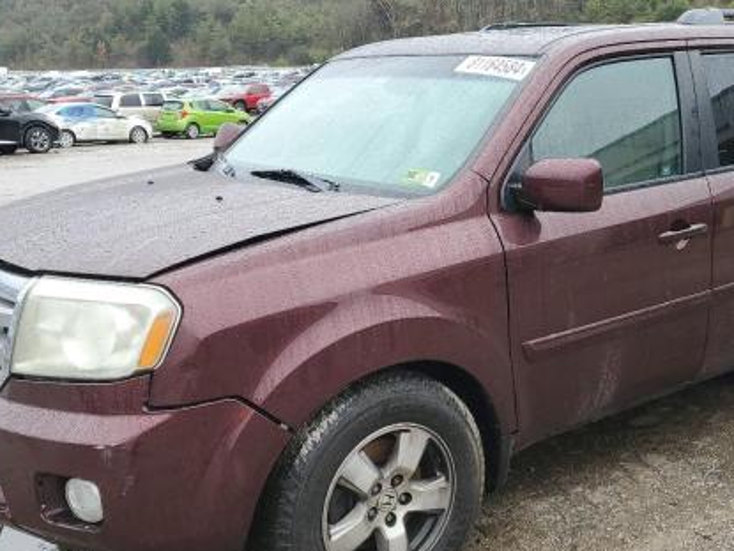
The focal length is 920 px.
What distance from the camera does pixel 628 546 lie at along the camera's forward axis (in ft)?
10.9

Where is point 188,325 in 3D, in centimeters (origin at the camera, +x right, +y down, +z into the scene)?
(-47, 13, 249)

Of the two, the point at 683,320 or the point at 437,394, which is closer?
the point at 437,394

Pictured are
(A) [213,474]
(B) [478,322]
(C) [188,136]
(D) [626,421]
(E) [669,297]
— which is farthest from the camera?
(C) [188,136]

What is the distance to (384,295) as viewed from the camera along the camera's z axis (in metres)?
2.81

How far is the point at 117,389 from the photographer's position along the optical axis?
2.48 m

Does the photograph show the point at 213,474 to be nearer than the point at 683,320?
Yes

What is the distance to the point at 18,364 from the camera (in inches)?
103

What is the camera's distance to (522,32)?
3869mm

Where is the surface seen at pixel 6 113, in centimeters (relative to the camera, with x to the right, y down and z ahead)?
(-851, -381, 2277)

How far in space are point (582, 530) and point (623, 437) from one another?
95 centimetres

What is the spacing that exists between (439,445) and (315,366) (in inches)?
23.3

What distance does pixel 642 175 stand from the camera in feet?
11.6

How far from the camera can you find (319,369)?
104 inches

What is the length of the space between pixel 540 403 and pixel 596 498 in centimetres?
69

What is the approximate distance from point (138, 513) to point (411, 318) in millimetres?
956

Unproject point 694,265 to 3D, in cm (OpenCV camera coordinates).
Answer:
(132, -4, 364)

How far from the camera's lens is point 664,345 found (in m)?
3.63

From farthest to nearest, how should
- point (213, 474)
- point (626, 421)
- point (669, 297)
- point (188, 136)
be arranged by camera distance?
point (188, 136) → point (626, 421) → point (669, 297) → point (213, 474)

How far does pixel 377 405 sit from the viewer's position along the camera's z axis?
278cm

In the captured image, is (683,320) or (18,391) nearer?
(18,391)

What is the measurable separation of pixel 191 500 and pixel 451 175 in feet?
4.45

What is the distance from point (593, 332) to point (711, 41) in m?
1.45
